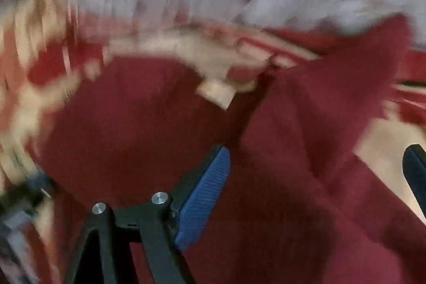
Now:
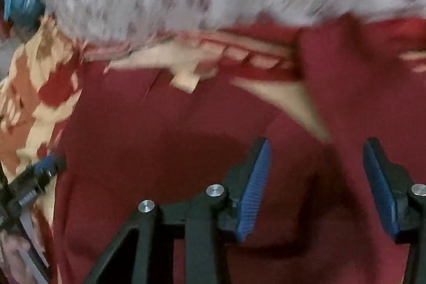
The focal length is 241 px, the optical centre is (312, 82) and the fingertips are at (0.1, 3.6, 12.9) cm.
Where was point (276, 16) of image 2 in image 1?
[342, 26]
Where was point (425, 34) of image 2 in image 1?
out of view
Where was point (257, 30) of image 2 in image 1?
[317, 40]
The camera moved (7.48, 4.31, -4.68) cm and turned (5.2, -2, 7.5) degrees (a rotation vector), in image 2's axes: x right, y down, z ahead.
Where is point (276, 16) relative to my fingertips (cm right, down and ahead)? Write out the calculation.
In image 1: (342, 26)
Lens distortion: small
Corrected for the turn = (342, 26) rotated by (-5.2, 2, -7.5) degrees = (344, 44)
Parallax in x = 344 - 276 = 68 px
Pixels from centre = 344 - 312 = 32 px
Depth = (focal length × move right - pixels from centre × move ahead) / parallax = (241 × 7.48 - 32 × (-4.68)) / 68 = (1802.68 - (-149.76)) / 68 = 1952.44 / 68 = 28.7 cm
Right of the camera ≈ -4.4 cm
Down from the camera ≈ -8.1 cm
From the fingertips = (right, down, depth) - fingertips = (-4.4, -8.1, 28.7) - (0.1, 3.6, 12.9) = (-4.5, -11.7, 15.8) cm
Between the fingers? no
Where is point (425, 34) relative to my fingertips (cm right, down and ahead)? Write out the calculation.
In image 1: out of view, so can't triangulate
Depth ≈ 24.8 cm
Right of the camera ≈ 12.8 cm
Down from the camera ≈ -5.4 cm
From the fingertips = (right, down, depth) - fingertips = (12.8, -5.4, 24.8) - (0.1, 3.6, 12.9) = (12.7, -9.0, 11.9) cm
Between the fingers? no
